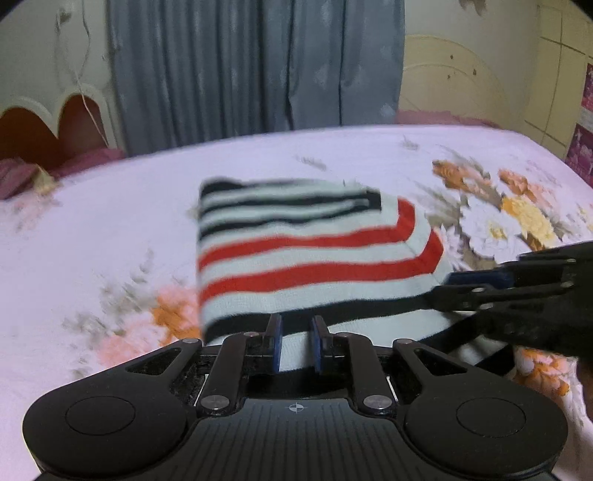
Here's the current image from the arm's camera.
- Determine whether point column 214, row 79 or the bedsheet @ column 111, row 229 is closer to the camera.
= bedsheet @ column 111, row 229
- Determine whether point column 391, row 62 or point column 400, row 357 is closer to the camera.
= point column 400, row 357
- Determine whether point column 407, row 180 or point column 490, row 64 is closer to the camera.
= point column 407, row 180
- Determine whether point column 119, row 168 or point column 172, row 56 is closer to the camera.
= point column 119, row 168
- Straight-line distance, point column 400, row 357 to the bedsheet @ column 111, row 229? Report lengths in centimetres. A rough figure will do.
= 36
